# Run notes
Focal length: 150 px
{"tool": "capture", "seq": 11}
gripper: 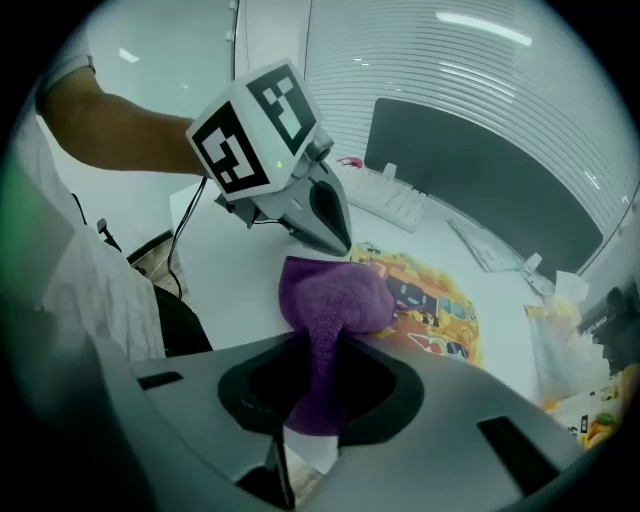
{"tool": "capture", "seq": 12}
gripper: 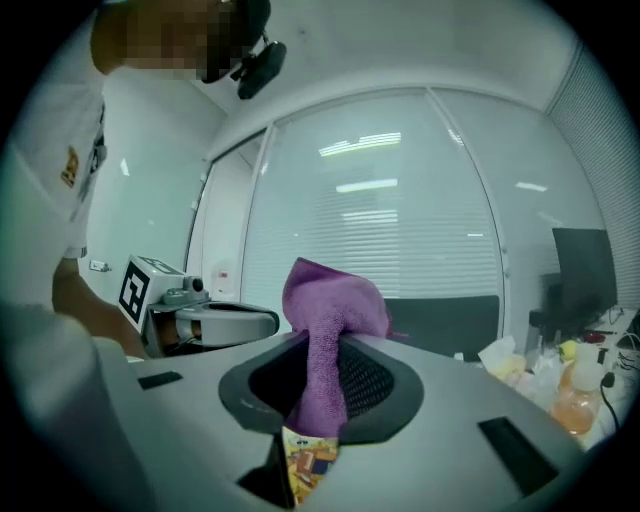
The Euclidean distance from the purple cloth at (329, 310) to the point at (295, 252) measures 61.8 cm.
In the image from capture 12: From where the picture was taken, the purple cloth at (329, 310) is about 10.3 cm away.
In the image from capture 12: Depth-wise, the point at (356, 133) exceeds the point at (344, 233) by 10.3 cm.
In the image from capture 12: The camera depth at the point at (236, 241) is 156.0 cm.
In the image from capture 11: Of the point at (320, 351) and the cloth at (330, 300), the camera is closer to the point at (320, 351).
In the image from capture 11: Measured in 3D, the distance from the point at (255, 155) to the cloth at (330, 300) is 10.7 cm.
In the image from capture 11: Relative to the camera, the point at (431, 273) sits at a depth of 19.3 cm.
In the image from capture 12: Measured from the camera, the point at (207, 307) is 15.3 cm away.
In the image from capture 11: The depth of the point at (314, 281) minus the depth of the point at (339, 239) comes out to -4.8 cm.
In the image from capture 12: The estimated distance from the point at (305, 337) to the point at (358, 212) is 62.1 cm.
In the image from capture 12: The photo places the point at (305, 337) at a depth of 9.3 cm.
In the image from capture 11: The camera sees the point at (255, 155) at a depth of 7.1 cm.
